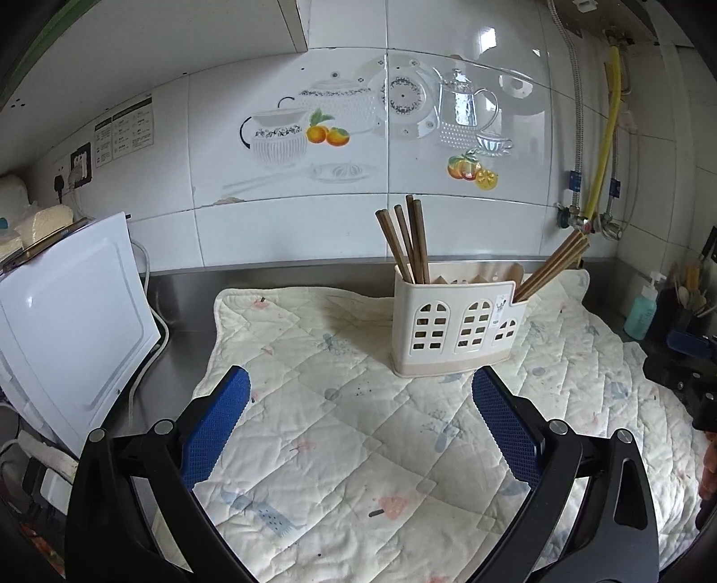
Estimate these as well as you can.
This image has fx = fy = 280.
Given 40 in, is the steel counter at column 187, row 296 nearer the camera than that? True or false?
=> True
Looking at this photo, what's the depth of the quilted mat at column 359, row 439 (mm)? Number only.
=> 274
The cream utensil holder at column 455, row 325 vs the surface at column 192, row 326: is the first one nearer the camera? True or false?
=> True
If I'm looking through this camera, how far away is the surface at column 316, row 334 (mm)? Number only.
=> 452
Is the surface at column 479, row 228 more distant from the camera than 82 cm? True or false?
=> False
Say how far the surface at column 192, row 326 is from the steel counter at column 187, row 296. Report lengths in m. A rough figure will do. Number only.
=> 0.06
